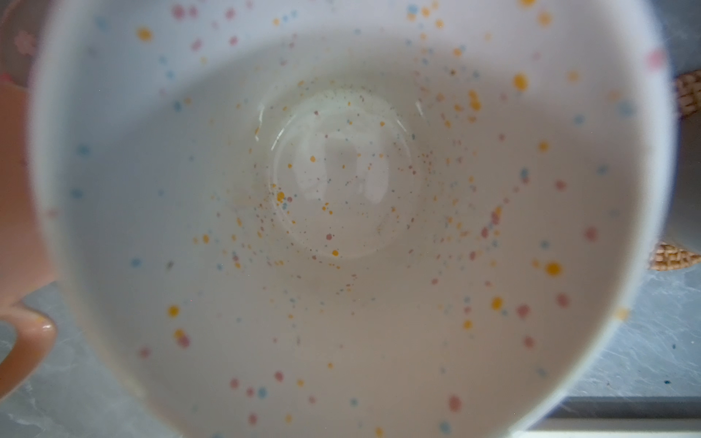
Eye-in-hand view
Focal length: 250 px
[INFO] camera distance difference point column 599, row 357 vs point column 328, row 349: 89 millimetres
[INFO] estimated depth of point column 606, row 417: 185 millimetres
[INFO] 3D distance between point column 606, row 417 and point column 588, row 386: 32 millimetres
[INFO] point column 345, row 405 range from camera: 64 millimetres
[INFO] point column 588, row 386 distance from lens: 179 millimetres
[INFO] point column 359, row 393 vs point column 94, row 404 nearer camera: point column 359, row 393
